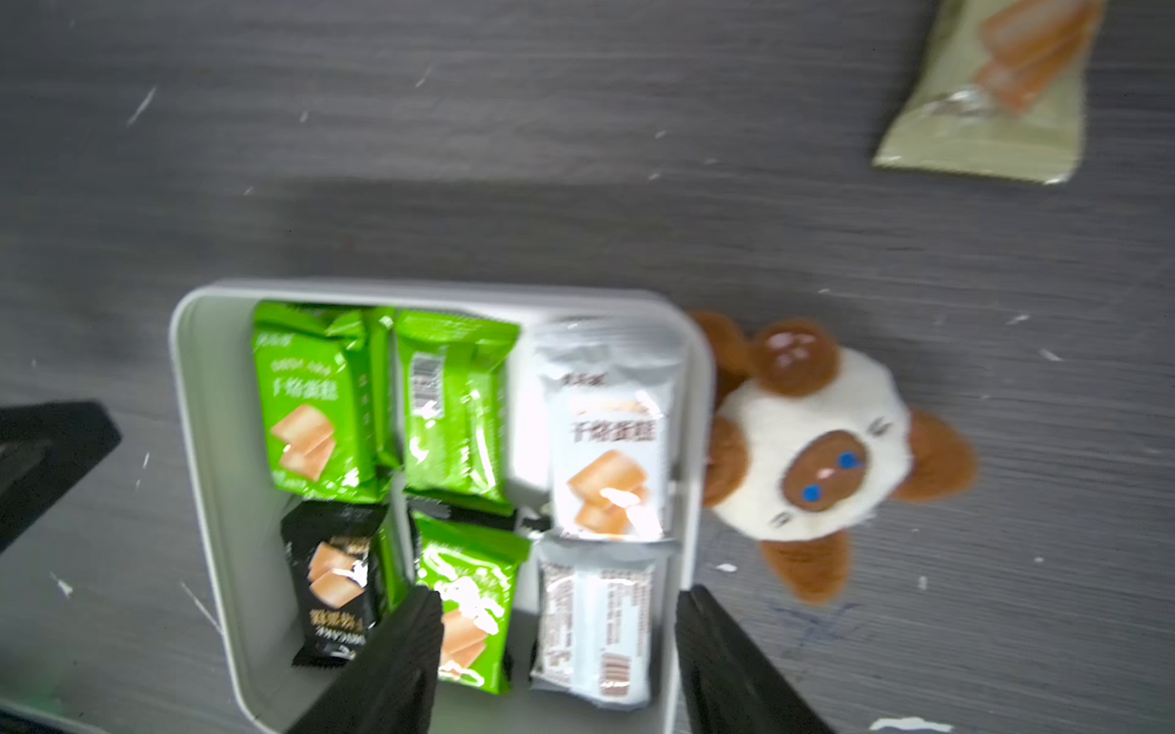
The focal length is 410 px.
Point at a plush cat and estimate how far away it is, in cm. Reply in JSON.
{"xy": [820, 444], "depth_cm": 13.8}
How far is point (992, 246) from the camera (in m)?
0.15
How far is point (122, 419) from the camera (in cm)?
23.8
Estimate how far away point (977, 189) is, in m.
0.15
